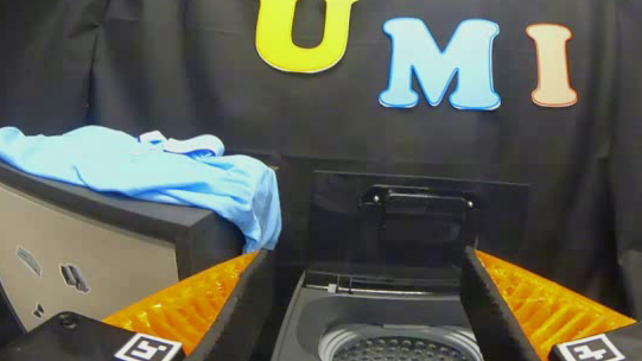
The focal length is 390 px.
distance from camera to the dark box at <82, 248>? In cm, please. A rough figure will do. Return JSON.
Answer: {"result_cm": 35}
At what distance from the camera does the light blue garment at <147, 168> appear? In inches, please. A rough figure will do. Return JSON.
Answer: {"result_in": 16}
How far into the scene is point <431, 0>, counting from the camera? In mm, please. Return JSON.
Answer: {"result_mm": 994}
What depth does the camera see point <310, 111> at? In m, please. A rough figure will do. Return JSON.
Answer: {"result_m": 1.10}
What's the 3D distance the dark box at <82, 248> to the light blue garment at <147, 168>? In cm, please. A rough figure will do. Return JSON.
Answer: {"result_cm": 13}
